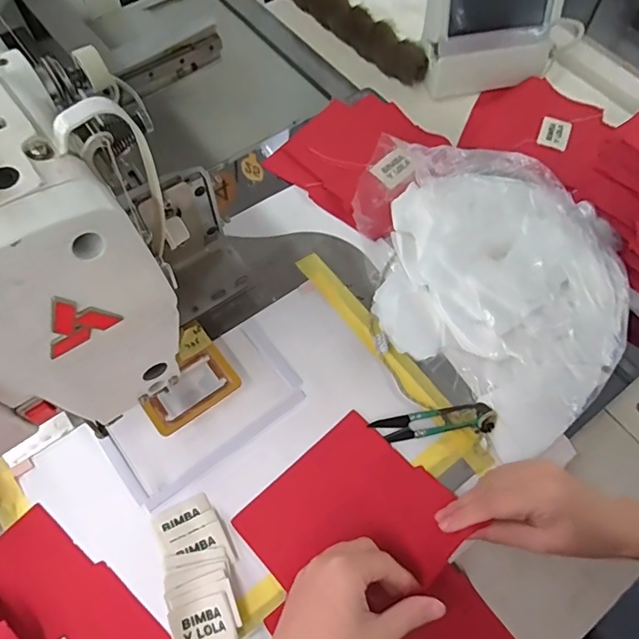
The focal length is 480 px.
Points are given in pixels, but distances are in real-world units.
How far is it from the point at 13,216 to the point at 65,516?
0.933 feet

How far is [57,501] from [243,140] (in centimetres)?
43.5

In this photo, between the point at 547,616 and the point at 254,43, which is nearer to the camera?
the point at 547,616

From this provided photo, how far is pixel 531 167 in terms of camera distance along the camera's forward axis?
0.483m

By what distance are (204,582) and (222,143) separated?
1.531 ft

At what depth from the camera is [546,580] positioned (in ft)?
1.261

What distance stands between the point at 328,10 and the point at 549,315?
20.46 inches

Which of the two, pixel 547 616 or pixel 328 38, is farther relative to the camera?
pixel 328 38

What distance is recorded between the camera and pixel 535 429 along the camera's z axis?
41.9cm

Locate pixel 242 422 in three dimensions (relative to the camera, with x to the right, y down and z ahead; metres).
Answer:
(-0.069, 0.092, 0.421)

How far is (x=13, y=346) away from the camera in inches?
8.78

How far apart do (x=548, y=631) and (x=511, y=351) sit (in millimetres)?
231

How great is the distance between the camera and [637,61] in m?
2.329

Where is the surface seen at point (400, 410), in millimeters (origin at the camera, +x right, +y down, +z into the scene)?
(72, 83, 426)

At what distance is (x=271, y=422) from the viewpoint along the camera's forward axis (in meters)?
0.422

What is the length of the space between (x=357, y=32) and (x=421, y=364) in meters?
0.476

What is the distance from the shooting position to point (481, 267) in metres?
0.468

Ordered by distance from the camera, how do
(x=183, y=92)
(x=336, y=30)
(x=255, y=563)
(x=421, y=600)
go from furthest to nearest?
(x=336, y=30), (x=183, y=92), (x=255, y=563), (x=421, y=600)

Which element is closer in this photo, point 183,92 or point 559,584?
point 559,584

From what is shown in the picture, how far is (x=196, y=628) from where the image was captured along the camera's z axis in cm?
33.8

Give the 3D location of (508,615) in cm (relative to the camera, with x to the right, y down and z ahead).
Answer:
(15.1, 23.8, 36.7)

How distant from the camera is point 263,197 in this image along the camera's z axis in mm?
551

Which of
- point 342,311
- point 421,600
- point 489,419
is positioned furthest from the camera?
point 342,311
